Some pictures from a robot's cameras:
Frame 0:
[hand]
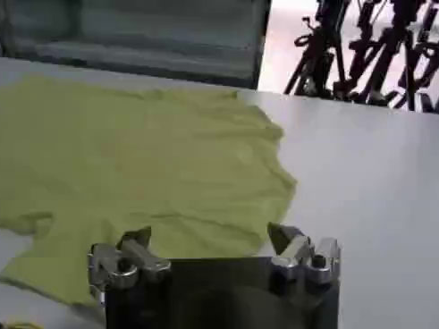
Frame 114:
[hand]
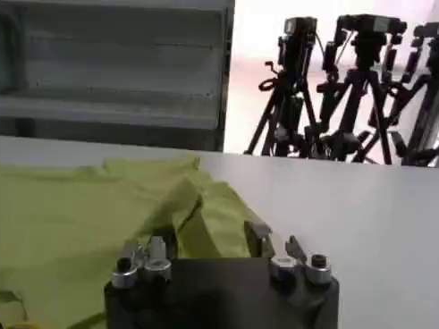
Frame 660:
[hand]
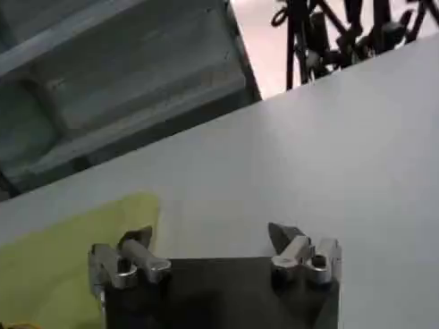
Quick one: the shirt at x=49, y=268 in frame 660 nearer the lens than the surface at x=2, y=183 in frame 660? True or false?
true
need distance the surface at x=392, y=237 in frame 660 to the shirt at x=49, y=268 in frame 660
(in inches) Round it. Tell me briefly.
13 inches or so.
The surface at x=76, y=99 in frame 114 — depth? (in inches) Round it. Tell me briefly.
The surface at x=76, y=99 in frame 114 sits about 44 inches away.
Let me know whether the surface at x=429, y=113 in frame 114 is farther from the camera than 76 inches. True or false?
false
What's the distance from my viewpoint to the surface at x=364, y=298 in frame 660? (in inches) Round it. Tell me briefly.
Somewhere near 7 inches.
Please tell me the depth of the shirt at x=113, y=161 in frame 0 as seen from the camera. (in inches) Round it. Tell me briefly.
The depth is 14 inches.
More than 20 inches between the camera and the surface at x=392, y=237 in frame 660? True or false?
false
